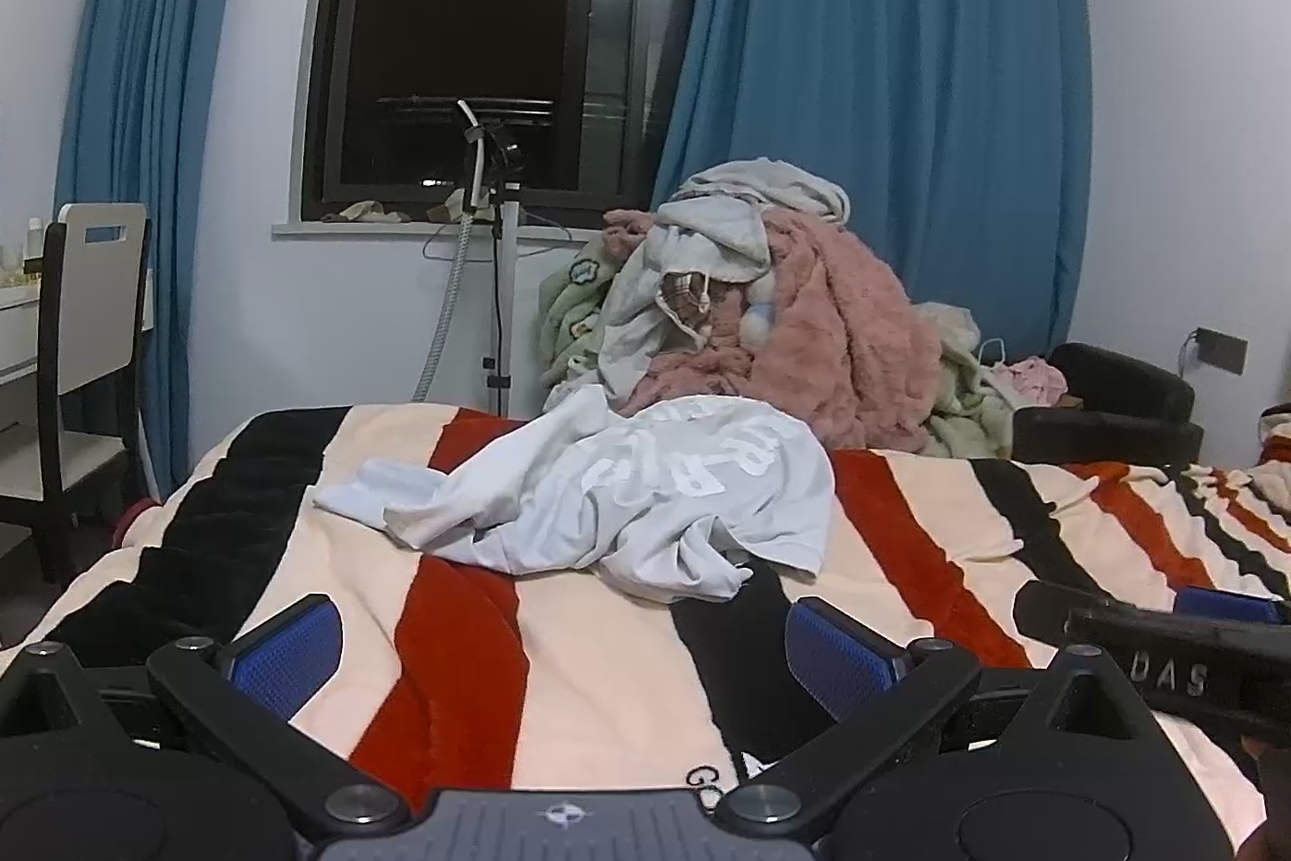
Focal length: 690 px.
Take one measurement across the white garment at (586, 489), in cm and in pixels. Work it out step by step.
Actual size ≈ 41.0 cm
Opposite edges: (358, 471), (831, 510)
Size in the image = √((831 − 358)² + (510 − 471)²) = 475 px
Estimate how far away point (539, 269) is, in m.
1.680
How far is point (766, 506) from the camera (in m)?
0.584
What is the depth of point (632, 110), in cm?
178.3
